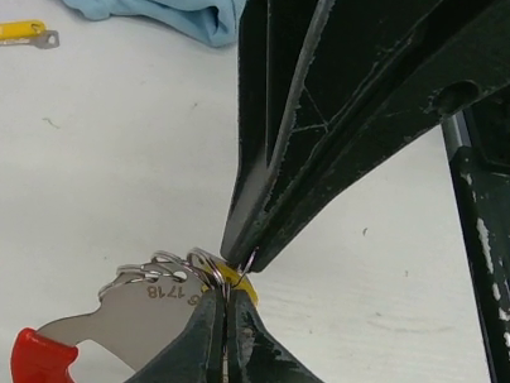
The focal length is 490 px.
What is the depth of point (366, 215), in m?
0.345
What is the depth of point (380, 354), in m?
0.281
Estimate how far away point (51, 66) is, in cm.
40.6
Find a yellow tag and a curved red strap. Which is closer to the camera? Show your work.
Yellow tag: at (11, 30), depth ≈ 42.4 cm
Curved red strap: at (39, 359), depth ≈ 16.7 cm
Comparison: 16.7 < 42.4
Answer: curved red strap
